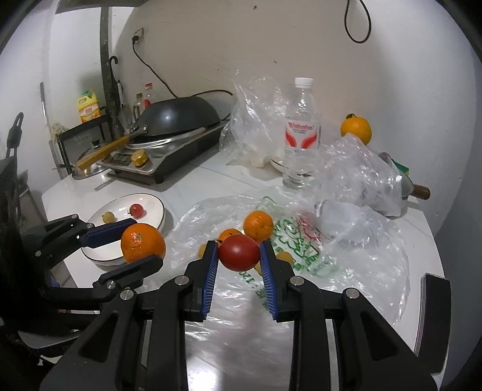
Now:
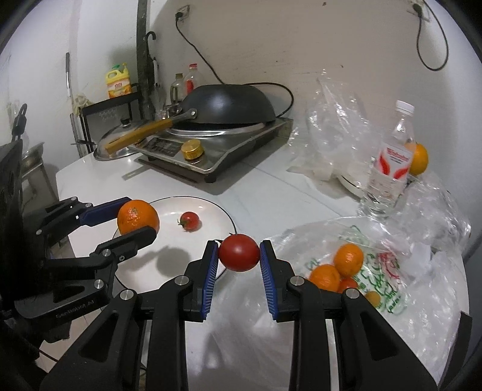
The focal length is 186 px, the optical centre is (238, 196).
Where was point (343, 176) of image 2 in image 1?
[272, 159]
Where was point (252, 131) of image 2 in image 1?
[193, 135]
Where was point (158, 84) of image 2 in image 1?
[124, 105]
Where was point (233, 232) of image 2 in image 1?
[164, 215]
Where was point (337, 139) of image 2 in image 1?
[251, 127]
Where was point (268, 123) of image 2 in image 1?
[209, 126]
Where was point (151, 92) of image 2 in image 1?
[118, 113]
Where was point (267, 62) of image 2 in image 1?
[210, 71]
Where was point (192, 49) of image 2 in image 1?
[148, 69]
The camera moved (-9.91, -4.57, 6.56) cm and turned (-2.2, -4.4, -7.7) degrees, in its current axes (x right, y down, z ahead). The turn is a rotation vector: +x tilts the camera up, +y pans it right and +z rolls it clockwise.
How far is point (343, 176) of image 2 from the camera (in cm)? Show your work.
Match in image 1: (272, 159)
Lens distortion: too large to triangulate
Depth: about 35.0 cm
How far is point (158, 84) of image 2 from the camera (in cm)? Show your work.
Match in image 1: (124, 105)
Lens distortion: too large to triangulate
Depth: about 85.0 cm
